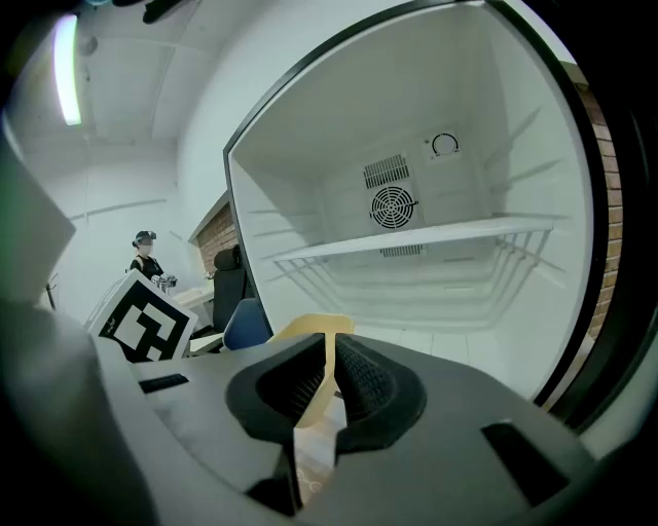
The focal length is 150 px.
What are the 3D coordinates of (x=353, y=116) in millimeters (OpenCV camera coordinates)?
(35, -224, 196)

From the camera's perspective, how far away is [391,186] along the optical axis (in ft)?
0.94

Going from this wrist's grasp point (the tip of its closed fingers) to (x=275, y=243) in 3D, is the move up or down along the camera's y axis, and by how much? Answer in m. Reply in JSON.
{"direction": "up", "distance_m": 0.078}

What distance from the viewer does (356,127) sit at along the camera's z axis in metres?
0.23

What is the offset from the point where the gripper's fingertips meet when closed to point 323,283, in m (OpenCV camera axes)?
(-0.012, 0.011, 0.276)

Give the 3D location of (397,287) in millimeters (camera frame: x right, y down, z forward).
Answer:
(152, 69, 337)

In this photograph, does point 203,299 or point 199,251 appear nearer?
point 203,299

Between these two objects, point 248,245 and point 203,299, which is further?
point 203,299

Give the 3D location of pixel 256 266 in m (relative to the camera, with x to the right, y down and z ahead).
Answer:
(-0.128, 0.016, 0.252)

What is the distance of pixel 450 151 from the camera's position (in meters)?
0.21

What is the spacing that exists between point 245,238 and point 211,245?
6.216 ft

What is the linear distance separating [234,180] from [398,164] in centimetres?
30.4

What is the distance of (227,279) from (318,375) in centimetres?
127.3

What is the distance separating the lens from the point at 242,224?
9.32 inches

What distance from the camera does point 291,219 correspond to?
0.32 meters

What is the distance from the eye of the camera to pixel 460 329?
0.26 meters

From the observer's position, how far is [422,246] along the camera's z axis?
286 mm

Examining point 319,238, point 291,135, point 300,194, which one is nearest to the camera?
point 291,135

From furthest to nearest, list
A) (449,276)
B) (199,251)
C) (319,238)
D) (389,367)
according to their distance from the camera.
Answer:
(199,251), (319,238), (449,276), (389,367)

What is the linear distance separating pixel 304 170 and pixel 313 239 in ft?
0.56

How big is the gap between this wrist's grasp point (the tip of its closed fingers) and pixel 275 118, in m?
0.27

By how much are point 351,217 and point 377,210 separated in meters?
0.07

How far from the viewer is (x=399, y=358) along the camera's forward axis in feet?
0.22

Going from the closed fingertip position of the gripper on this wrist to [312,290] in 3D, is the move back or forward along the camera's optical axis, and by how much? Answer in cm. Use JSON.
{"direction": "forward", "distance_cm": 24.4}

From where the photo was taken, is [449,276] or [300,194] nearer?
[449,276]

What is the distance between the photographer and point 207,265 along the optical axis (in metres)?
1.94

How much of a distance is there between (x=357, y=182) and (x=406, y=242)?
0.749ft
